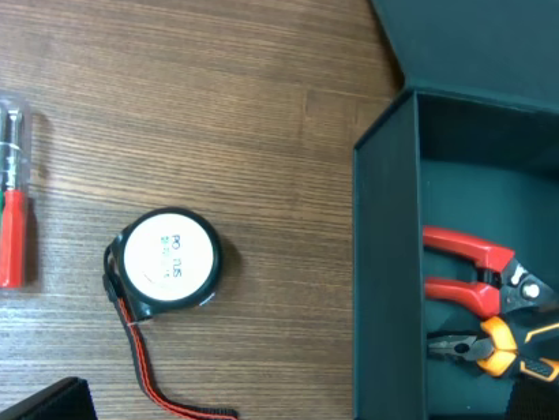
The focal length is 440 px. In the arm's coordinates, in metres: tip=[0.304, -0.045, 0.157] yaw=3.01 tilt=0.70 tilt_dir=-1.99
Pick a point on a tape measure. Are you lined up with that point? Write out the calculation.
Tape measure: at (161, 257)
Spot straight below the gripper: (232, 360)
Error right in the picture ≈ -0.040 m
Error up in the picture ≈ 0.052 m
Picture right, in the arm's axes = (cos(yaw), sin(yaw)) = (cos(3.01), sin(3.01)) = (-0.991, 0.131)
Picture up, in the arm's axes = (-sin(yaw), cos(yaw)) = (-0.131, -0.991)
Move = error right · picture right + error up · picture up = -0.040 · (-0.991, 0.131) + 0.052 · (-0.131, -0.991) = (0.033, -0.057) m
New position = tip + move = (0.304, -0.045) + (0.033, -0.057) = (0.337, -0.102) m
Length of the move = √(0.033² + (-0.057)²) = 0.066 m
Lined up (within 0.02 m)? 0.066 ≥ 0.02, so no
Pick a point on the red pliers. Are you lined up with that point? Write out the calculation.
Red pliers: at (507, 289)
Spot straight below the gripper: (232, 360)
Error right in the picture ≈ 0.180 m
Error up in the picture ≈ 0.046 m
Picture right, in the arm's axes = (cos(yaw), sin(yaw)) = (cos(3.01), sin(3.01)) = (-0.991, 0.131)
Picture up, in the arm's axes = (-sin(yaw), cos(yaw)) = (-0.131, -0.991)
Move = error right · picture right + error up · picture up = 0.180 · (-0.991, 0.131) + 0.046 · (-0.131, -0.991) = (-0.184, -0.022) m
New position = tip + move = (0.304, -0.045) + (-0.184, -0.022) = (0.120, -0.067) m
Length of the move = √((-0.184)² + (-0.022)²) = 0.185 m
Lined up (within 0.02 m)? 0.185 ≥ 0.02, so no
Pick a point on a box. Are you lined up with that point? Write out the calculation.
Box: at (525, 152)
Spot straight below the gripper: (232, 360)
Error right in the picture ≈ 0.188 m
Error up in the picture ≈ 0.137 m
Picture right, in the arm's axes = (cos(yaw), sin(yaw)) = (cos(3.01), sin(3.01)) = (-0.991, 0.131)
Picture up, in the arm's axes = (-sin(yaw), cos(yaw)) = (-0.131, -0.991)
Move = error right · picture right + error up · picture up = 0.188 · (-0.991, 0.131) + 0.137 · (-0.131, -0.991) = (-0.204, -0.111) m
New position = tip + move = (0.304, -0.045) + (-0.204, -0.111) = (0.100, -0.156) m
Length of the move = √((-0.204)² + (-0.111)²) = 0.232 m
Lined up (within 0.02 m)? 0.232 ≥ 0.02, so no
